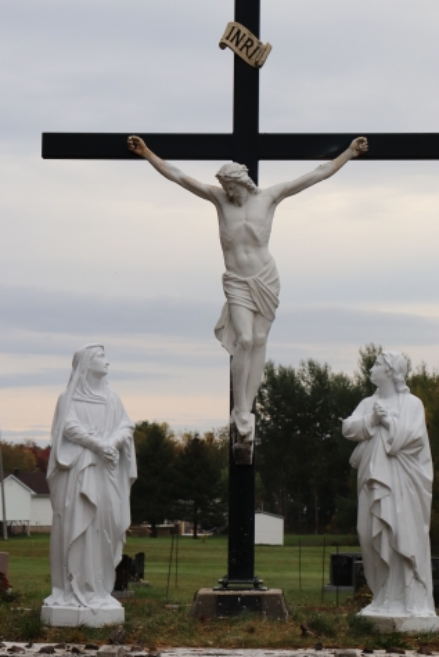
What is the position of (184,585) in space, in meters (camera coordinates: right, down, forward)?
(-0.57, 4.22, 20.58)

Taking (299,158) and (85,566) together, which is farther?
(299,158)

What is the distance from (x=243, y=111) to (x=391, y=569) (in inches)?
196

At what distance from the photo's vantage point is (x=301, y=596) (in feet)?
51.1

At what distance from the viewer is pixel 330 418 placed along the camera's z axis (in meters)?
62.9

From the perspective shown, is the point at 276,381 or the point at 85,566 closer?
the point at 85,566

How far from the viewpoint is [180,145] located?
13.2m

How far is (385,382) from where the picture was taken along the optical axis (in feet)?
38.3

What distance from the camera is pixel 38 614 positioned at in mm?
11400

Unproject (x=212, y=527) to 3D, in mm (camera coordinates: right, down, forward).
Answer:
(-324, 9381, 58973)

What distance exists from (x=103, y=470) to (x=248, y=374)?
1836 mm

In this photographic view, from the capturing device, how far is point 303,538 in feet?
178

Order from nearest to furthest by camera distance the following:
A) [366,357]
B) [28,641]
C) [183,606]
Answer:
1. [28,641]
2. [183,606]
3. [366,357]

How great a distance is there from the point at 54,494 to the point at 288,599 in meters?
4.43

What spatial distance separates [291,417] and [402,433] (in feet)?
172

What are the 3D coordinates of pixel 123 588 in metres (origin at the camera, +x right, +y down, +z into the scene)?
(-1.20, 3.26, 15.74)

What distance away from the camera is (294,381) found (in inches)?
2478

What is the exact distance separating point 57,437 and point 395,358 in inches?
127

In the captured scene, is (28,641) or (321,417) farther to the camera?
(321,417)

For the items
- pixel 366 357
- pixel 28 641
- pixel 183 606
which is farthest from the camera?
pixel 366 357

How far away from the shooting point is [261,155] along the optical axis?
43.1 ft

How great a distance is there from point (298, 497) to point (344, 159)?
171ft

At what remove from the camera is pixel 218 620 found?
11563 mm
